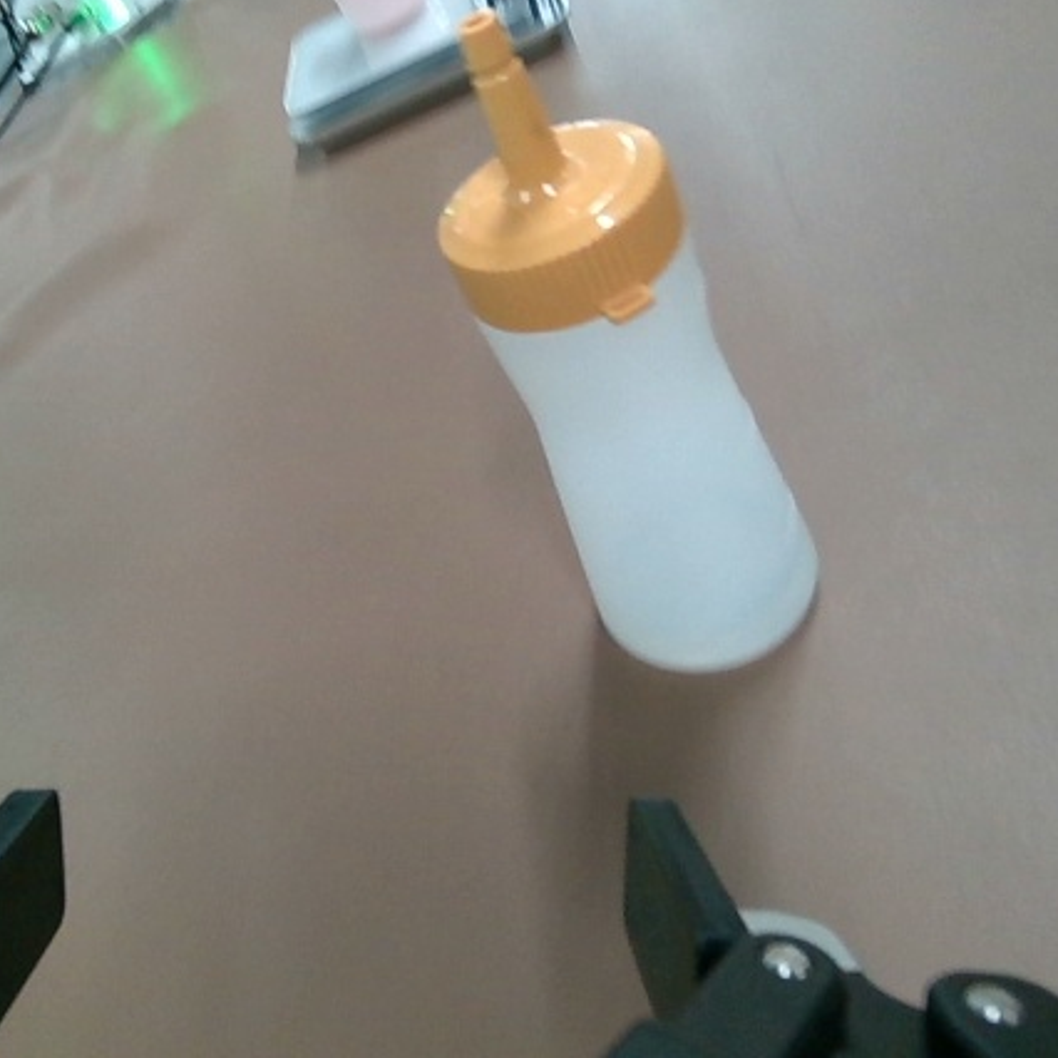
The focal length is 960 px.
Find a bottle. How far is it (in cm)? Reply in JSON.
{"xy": [567, 244], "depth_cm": 19.5}
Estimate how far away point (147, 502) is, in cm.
48.3
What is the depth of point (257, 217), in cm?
64.7
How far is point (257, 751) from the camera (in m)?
0.349
